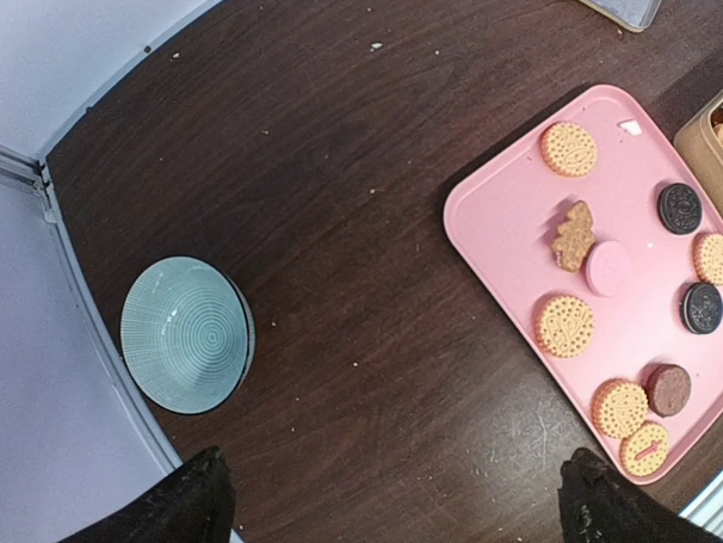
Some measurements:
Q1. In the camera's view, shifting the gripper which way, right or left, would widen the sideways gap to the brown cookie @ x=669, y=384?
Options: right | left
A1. left

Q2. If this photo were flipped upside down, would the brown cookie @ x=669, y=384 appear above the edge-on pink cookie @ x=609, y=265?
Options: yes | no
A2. yes

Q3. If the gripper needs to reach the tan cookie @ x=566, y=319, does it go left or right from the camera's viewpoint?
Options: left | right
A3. right

